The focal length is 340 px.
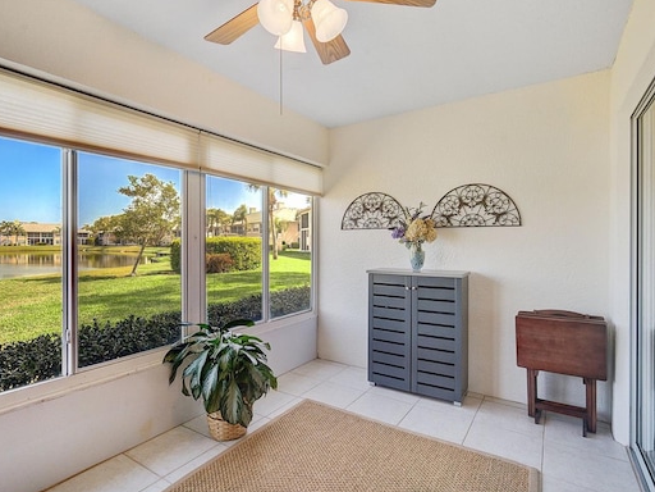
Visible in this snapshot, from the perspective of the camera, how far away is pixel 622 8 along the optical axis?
1943 millimetres

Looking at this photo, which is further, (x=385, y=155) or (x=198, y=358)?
(x=385, y=155)

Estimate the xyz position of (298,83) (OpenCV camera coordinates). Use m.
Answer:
(-0.24, -1.29, 2.70)

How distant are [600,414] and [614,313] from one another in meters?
0.75

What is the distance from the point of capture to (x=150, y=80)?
6.73 ft

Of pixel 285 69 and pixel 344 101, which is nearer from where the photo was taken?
pixel 285 69

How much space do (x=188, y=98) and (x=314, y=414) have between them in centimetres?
245

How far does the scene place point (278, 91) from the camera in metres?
2.83

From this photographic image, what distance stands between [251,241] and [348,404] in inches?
64.0

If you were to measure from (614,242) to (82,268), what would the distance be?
3.44m

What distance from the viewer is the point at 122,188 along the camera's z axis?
2.13 metres

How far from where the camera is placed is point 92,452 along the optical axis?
1.86 metres

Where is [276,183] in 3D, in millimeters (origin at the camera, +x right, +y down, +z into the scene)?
(-499, -598, 3256)

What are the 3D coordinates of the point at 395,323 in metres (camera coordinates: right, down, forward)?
(0.58, 0.67, 3.05)

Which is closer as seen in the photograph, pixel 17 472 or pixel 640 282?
pixel 17 472

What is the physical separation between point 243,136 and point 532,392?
2902 mm

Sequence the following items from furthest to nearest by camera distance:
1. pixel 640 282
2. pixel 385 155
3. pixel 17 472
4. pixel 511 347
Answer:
1. pixel 385 155
2. pixel 511 347
3. pixel 640 282
4. pixel 17 472

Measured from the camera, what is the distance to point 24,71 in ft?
5.10

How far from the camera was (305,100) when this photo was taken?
3029 millimetres

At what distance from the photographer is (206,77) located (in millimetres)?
2407

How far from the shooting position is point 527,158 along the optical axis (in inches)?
114

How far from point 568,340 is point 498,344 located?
1.95 ft

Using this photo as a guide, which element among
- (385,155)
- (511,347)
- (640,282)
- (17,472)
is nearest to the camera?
(17,472)
